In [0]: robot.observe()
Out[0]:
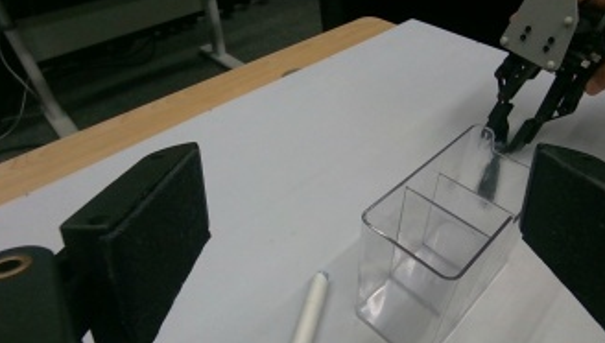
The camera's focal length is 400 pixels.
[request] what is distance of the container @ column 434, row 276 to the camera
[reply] The container @ column 434, row 276 sits 18.9 cm from the camera.
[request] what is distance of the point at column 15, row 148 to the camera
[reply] From the lens, the point at column 15, row 148 is about 164.5 cm away.
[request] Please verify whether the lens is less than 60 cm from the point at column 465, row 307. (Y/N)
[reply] Y
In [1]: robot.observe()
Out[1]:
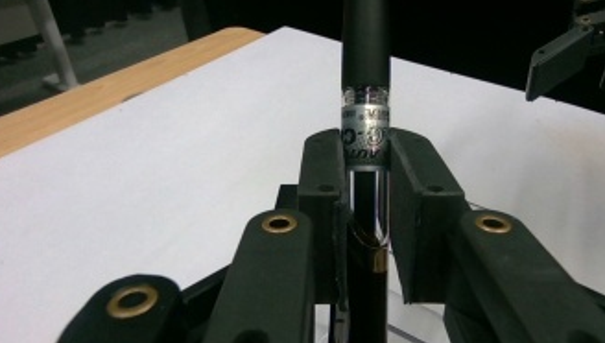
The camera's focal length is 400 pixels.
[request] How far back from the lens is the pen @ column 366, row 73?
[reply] The pen @ column 366, row 73 lies at roughly 8.9 cm from the camera.
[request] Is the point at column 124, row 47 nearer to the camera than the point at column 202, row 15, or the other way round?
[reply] In the depth comparison of the point at column 202, row 15 and the point at column 124, row 47, the closer one is the point at column 202, row 15.
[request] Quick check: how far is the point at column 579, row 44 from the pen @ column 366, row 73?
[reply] Straight-line distance, the point at column 579, row 44 to the pen @ column 366, row 73: 16.2 cm.
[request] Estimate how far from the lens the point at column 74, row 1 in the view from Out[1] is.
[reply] The point at column 74, row 1 in the view from Out[1] sits 218.7 cm from the camera.
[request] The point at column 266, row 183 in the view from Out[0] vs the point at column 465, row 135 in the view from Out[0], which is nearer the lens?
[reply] Of the point at column 266, row 183 in the view from Out[0] and the point at column 465, row 135 in the view from Out[0], the shallower in depth is the point at column 465, row 135 in the view from Out[0].
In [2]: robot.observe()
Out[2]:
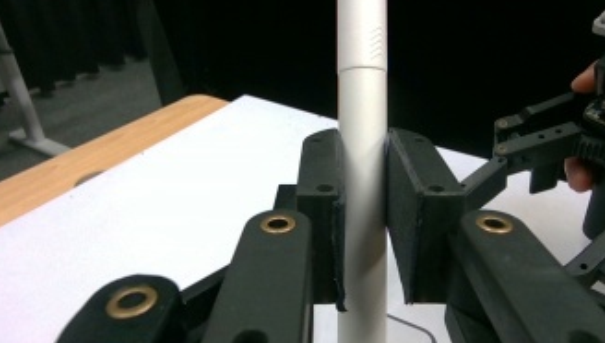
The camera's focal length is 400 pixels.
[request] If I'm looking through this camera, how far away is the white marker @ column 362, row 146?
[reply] The distance from the camera to the white marker @ column 362, row 146 is 10.4 cm.
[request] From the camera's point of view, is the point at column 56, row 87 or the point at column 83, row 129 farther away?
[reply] For the point at column 83, row 129 versus the point at column 56, row 87, the deeper object is the point at column 56, row 87.
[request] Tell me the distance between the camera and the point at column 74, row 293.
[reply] Looking through the camera, the point at column 74, row 293 is about 30.3 cm away.
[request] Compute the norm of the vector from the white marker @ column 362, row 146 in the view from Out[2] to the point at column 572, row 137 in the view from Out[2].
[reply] Measured point to point, the white marker @ column 362, row 146 in the view from Out[2] and the point at column 572, row 137 in the view from Out[2] are 17.8 cm apart.
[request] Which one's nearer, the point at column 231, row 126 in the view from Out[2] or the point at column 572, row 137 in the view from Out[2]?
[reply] In the depth comparison of the point at column 231, row 126 in the view from Out[2] and the point at column 572, row 137 in the view from Out[2], the closer one is the point at column 572, row 137 in the view from Out[2].
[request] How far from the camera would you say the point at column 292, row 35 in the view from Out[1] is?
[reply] In camera coordinates, the point at column 292, row 35 in the view from Out[1] has a depth of 57.6 cm.
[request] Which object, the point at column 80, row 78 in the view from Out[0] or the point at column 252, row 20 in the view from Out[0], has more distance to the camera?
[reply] Of the two, the point at column 80, row 78 in the view from Out[0] and the point at column 252, row 20 in the view from Out[0], the farther is the point at column 252, row 20 in the view from Out[0].
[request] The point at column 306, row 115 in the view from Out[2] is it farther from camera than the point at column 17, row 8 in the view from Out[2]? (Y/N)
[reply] N
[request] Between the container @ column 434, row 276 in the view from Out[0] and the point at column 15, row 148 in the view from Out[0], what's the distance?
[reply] Between the container @ column 434, row 276 in the view from Out[0] and the point at column 15, row 148 in the view from Out[0], the distance is 187.4 cm.
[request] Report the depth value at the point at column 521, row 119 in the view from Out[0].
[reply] Along the camera's viewing axis, the point at column 521, row 119 in the view from Out[0] is 44.8 cm out.
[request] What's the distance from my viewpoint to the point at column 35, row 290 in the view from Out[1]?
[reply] Looking through the camera, the point at column 35, row 290 in the view from Out[1] is about 24.2 cm away.
